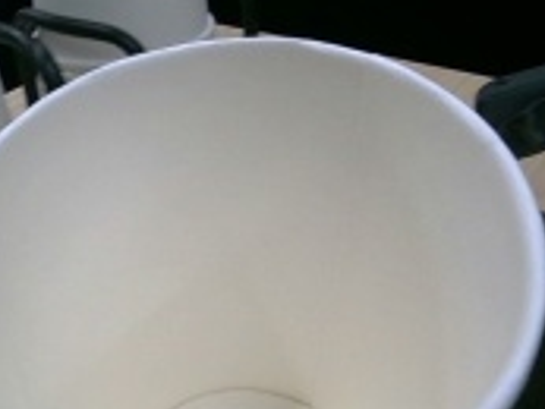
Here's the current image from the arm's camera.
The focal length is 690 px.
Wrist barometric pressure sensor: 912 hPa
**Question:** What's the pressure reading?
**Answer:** The pressure sensor reads 912 hPa.

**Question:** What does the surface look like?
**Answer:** Pale tan, with darkness beyond it.

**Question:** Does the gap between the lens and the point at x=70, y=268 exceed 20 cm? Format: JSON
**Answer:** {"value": false}

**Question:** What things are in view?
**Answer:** A white cup up close, another white container behind, and dark curved parts.

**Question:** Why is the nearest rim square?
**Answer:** It isn't square; it's round.

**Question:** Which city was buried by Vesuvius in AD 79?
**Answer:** Pompeii (and nearby Herculaneum).

